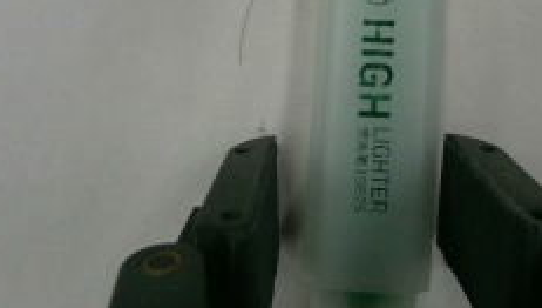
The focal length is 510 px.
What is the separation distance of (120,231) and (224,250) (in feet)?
0.18

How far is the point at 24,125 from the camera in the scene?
118 millimetres

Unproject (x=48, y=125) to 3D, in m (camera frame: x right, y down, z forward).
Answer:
(-0.049, -0.006, 0.117)

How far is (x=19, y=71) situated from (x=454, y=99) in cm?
9.6

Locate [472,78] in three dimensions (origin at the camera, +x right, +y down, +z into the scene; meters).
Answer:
(0.043, -0.016, 0.105)

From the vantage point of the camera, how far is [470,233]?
0.08 m

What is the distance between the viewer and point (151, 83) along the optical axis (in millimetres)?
114

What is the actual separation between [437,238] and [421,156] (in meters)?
0.02

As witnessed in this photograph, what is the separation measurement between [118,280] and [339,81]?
0.05m

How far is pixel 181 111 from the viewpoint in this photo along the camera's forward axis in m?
0.11

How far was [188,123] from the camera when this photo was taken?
0.371 feet

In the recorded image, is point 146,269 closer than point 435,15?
Yes

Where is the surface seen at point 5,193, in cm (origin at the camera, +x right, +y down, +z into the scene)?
(-5.9, 0.9, 11.9)

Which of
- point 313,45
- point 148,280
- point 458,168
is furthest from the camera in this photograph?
point 313,45

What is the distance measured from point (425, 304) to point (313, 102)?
0.05m

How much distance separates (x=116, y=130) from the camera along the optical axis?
115 millimetres

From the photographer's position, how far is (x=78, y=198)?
0.12m

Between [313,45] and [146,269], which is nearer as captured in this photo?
[146,269]

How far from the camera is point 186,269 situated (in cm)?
6.6

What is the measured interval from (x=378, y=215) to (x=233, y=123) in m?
0.04

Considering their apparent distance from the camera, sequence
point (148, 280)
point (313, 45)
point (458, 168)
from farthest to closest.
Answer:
1. point (313, 45)
2. point (458, 168)
3. point (148, 280)

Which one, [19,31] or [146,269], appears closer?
[146,269]

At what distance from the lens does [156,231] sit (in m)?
0.11
